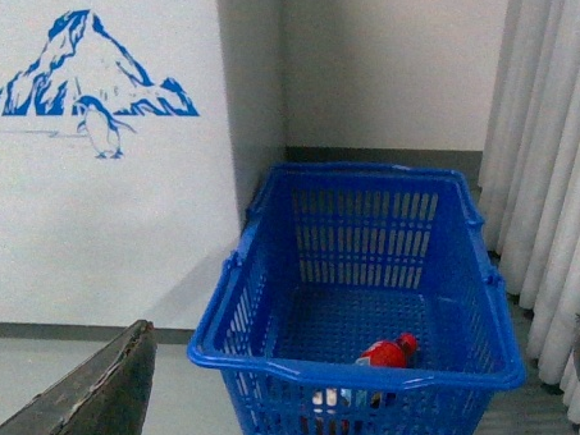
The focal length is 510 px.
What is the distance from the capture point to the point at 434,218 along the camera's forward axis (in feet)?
2.858

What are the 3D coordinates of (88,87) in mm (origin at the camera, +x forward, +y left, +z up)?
(622, 239, 155)

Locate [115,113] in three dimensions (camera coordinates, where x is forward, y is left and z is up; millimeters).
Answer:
(635, 212, 127)

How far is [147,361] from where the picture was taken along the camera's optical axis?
3.84 inches

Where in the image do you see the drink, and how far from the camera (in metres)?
[386,356], 0.727 metres

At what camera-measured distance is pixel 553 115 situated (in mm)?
746

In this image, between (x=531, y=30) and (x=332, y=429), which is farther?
(x=531, y=30)

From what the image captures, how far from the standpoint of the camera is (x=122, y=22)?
1.912 feet

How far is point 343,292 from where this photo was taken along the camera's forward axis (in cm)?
95.0

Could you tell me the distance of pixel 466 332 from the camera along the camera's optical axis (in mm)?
657

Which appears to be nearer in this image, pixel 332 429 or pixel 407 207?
pixel 332 429

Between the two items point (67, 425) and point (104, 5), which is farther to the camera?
point (104, 5)

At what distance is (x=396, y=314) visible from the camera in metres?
0.895

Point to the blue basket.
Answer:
(282, 363)

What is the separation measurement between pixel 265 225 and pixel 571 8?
520mm

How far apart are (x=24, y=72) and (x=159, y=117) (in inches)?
6.34

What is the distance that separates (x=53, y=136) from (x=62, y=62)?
97 mm

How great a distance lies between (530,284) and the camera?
33.12 inches

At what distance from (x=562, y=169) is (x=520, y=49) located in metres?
0.273
